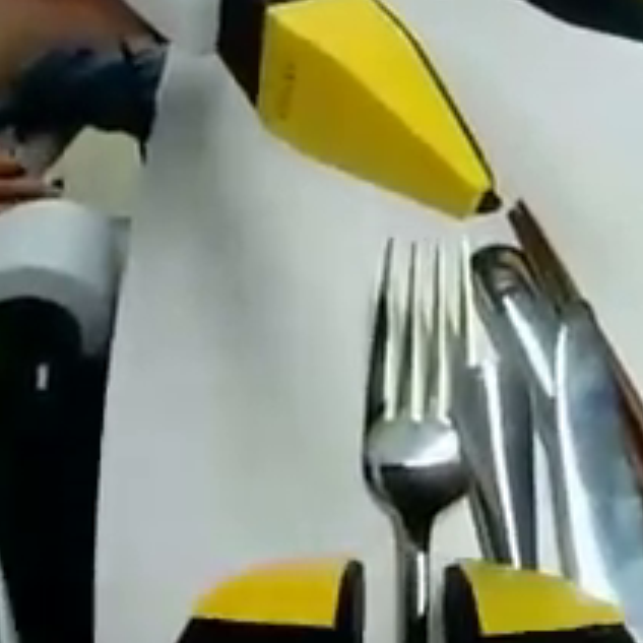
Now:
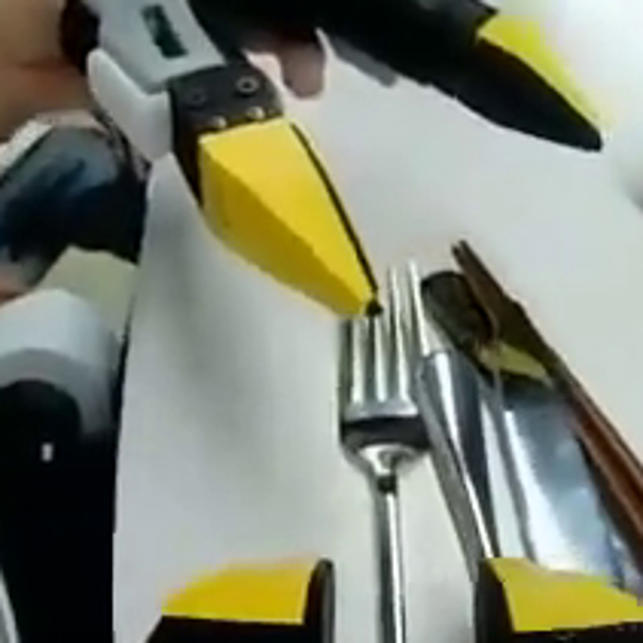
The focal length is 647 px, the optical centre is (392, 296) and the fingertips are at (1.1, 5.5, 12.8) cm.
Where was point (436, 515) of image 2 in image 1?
[463, 525]
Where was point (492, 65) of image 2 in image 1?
out of view
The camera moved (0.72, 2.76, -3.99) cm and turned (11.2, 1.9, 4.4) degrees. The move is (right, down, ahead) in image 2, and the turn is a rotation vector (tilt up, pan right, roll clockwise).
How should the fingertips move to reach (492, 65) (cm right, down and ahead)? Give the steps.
Match in image 1: out of view, so can't triangulate
Depth ≈ 17.6 cm
Right of the camera ≈ 2.9 cm
Down from the camera ≈ -6.6 cm
Offset = (right, down, depth) - fingertips = (2.9, -6.6, 17.6) - (1.1, 5.5, 12.8) = (1.8, -12.1, 4.8) cm
Would closing now pinch that exact spot? no
